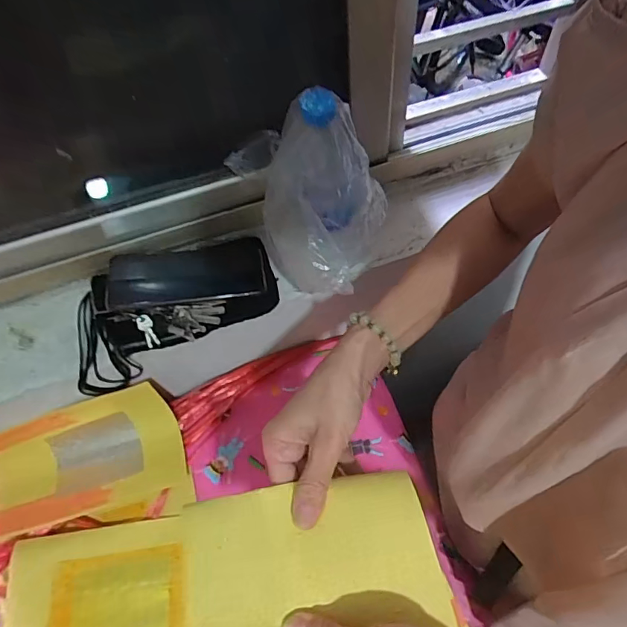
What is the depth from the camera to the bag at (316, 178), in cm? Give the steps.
Edge pixels: (347, 103), (287, 281)
Physical span across the line of sight ≈ 19.4 cm
Span in pixels = √((347 − 287)² + (281 − 103)²) = 188 px
Focal length ≈ 460 px
Distance from the camera = focal length × physical span / span in pixels = 460 × 19.4 / 188 = 47.5 cm
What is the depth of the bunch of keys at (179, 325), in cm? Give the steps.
Edge pixels: (130, 319), (224, 302)
Physical span across the line of sight ≈ 11.0 cm
Span in pixels = √((224 − 130)² + (319 − 302)²) = 96 px
Distance from the camera = focal length × physical span / span in pixels = 460 × 11.0 / 96 = 52.7 cm
